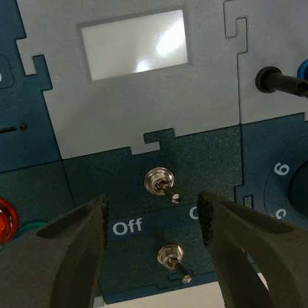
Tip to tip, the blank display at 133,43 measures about 2 inches.
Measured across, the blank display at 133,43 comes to 1 inch.
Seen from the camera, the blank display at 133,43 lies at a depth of 5 inches.
